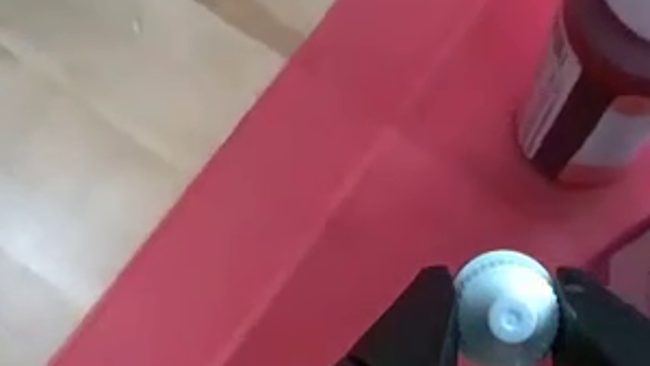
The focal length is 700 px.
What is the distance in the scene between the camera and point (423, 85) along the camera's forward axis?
20.3 centimetres

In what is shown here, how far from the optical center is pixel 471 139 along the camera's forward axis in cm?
19.7

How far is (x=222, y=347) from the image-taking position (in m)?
0.190

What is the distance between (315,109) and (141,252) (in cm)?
5.3

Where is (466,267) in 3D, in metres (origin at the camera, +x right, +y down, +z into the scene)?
(0.021, 0.013, 0.103)

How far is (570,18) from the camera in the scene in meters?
0.128

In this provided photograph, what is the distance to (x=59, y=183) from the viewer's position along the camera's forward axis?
20.9cm

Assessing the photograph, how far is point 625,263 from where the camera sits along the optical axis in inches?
5.96

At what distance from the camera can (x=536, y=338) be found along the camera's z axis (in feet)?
0.302

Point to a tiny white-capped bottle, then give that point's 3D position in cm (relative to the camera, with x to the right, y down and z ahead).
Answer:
(505, 310), at (2.5, 1.7, 9.3)

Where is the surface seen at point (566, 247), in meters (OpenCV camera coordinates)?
(0.067, 0.018, 0.186)

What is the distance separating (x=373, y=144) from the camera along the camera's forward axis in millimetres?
200

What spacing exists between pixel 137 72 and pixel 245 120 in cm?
9.3

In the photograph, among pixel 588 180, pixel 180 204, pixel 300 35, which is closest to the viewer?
pixel 180 204

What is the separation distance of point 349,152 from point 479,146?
0.037 meters

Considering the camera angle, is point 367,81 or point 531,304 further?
point 367,81

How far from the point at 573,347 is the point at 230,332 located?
4.84 inches

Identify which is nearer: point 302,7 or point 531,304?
point 531,304
